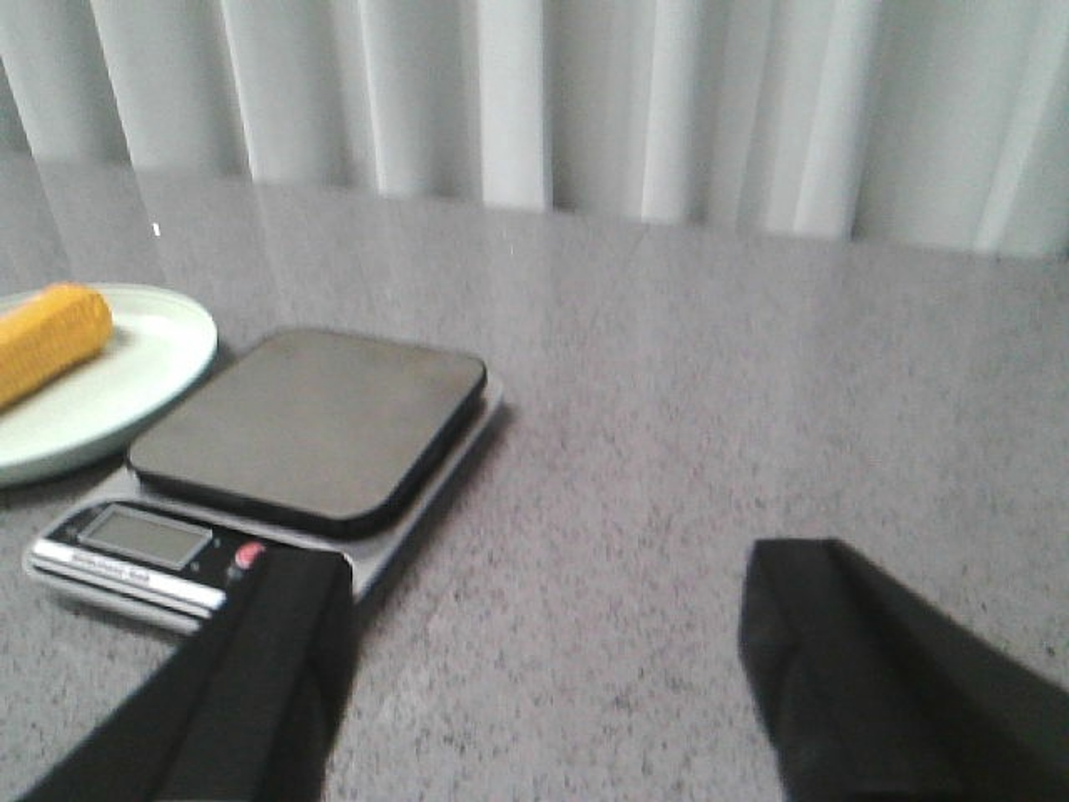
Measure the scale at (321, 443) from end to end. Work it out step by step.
Real size ~ 19.5 cm
Opposite edges: (146, 619), (424, 346)
Size in the image = sqrt((424 - 146)**2 + (619 - 346)**2) = 390 px
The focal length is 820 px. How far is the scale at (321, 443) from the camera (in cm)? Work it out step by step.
Depth = focal length * real size / size in the image = 820 * 19.5 / 390 = 41.0 cm
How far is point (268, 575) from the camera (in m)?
0.100
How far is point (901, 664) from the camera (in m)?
0.091
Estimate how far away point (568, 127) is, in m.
0.727
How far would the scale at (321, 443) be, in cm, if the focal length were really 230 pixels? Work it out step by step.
Depth = focal length * real size / size in the image = 230 * 19.5 / 390 = 11.5 cm
